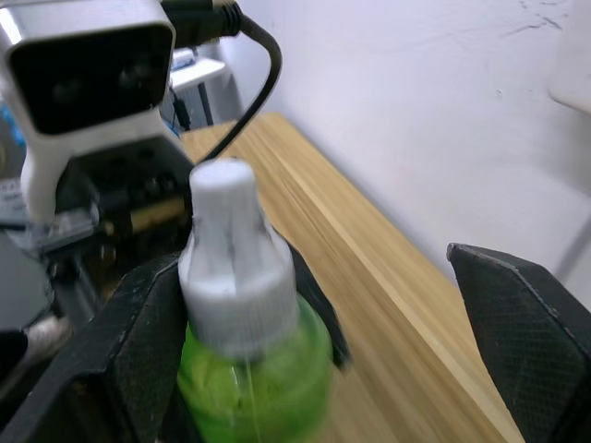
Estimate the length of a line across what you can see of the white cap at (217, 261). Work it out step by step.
True size ≈ 2.7 cm
Edge pixels: (178, 268), (289, 250)
Size in pixels = sqrt((289 - 178)^2 + (268 - 250)^2) = 112 px
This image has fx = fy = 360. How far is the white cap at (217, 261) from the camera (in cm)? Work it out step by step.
Depth = focal length * true size / size in pixels = 360 * 2.7 / 112 = 8.7 cm
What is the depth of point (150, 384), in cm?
6.7
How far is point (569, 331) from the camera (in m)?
0.061
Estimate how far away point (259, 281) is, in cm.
8.4
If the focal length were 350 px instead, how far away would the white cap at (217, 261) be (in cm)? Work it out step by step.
Depth = focal length * true size / size in pixels = 350 * 2.7 / 112 = 8.4 cm
